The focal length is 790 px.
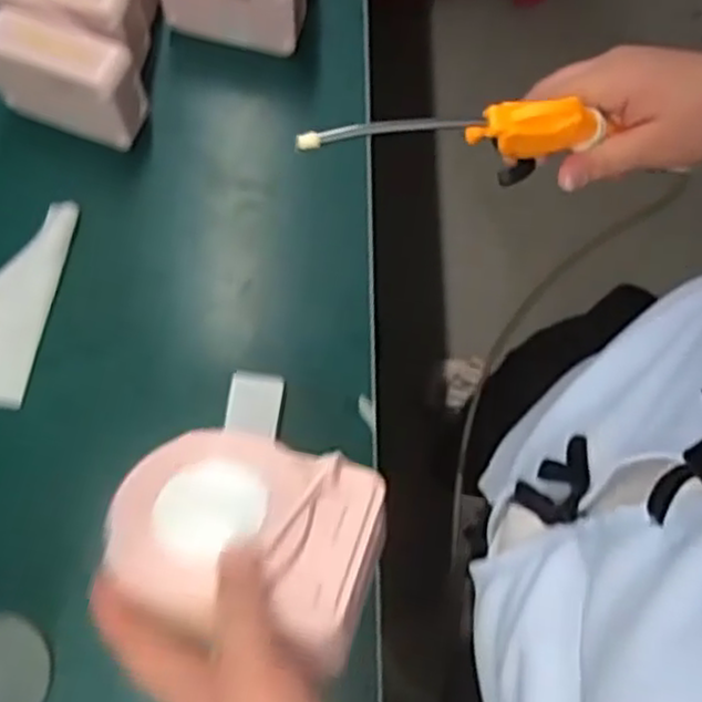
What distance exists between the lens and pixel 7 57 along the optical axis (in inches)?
23.59

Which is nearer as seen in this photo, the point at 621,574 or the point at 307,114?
the point at 621,574

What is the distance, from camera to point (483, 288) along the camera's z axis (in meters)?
1.08

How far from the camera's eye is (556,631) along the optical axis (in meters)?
0.34

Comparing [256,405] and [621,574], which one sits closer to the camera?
[621,574]

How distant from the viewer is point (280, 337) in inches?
25.81

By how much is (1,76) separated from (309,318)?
0.33 metres

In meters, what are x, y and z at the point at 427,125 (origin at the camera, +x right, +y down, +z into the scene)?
(0.039, -0.116, 0.398)

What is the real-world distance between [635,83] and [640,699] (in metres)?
0.32

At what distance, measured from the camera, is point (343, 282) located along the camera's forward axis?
0.68 m

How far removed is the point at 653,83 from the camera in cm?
42.9

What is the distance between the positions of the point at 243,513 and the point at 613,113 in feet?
0.98

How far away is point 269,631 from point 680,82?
0.35 m

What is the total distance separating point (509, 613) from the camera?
37.2 centimetres

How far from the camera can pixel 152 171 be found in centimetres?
68.4

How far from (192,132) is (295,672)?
477 mm

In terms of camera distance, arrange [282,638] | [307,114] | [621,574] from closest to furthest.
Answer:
[621,574]
[282,638]
[307,114]

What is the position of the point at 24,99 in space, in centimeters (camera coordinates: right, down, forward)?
(-28.3, -21.8, 65.4)

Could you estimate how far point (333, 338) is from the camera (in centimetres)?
66.0

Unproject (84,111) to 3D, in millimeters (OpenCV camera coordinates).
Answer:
(-226, -203, 642)

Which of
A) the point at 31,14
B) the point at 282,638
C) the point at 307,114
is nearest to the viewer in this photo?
the point at 282,638

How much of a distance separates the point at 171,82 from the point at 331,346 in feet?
0.95

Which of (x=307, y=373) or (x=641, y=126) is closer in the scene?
(x=641, y=126)
